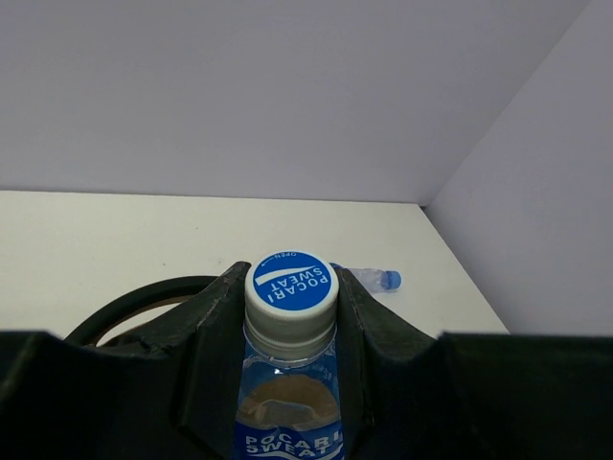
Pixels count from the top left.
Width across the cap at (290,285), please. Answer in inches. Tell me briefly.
A grasp on the cap at (290,285) requires a jaw opening of about 1in.
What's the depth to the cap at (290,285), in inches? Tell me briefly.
The distance from the camera to the cap at (290,285) is 5in.
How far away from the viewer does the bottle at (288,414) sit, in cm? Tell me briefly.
In camera coordinates, the bottle at (288,414) has a depth of 14cm.
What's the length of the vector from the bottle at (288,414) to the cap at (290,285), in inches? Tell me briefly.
The direct distance between the bottle at (288,414) and the cap at (290,285) works out to 2in.
